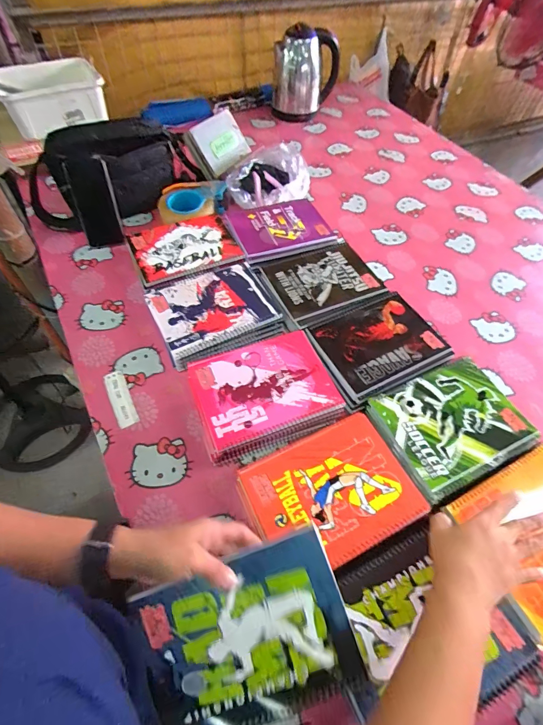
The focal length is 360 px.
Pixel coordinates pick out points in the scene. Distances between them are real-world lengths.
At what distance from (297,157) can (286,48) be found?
47.4 cm

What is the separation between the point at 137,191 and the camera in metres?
0.82

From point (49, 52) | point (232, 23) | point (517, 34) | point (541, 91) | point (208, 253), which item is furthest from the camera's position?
point (541, 91)

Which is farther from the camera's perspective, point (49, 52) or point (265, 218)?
point (49, 52)

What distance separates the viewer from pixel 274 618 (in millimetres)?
355

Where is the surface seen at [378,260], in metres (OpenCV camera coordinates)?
(0.240, -0.227, 0.799)

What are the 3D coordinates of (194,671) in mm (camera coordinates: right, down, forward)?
(-73, 295, 341)

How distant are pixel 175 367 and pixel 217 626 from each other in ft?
1.26

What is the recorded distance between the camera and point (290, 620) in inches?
14.01

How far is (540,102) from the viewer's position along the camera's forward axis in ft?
6.54

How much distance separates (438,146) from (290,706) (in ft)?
4.44

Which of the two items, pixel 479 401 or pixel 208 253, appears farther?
pixel 208 253

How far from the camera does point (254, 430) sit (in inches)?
19.84

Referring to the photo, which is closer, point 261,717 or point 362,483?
point 261,717

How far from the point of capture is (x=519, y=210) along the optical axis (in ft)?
3.08

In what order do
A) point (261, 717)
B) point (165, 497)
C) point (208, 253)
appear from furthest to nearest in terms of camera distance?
point (208, 253), point (165, 497), point (261, 717)

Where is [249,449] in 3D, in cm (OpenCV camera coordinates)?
(-3.3, 12.9, 52.8)

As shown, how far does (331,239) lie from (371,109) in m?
0.81

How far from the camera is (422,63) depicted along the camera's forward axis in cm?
144.7

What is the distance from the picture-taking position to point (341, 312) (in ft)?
2.08

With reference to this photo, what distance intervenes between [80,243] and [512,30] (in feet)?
5.91

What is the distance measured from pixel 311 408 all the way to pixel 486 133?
230.4 centimetres

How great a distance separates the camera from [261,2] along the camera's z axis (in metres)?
1.14
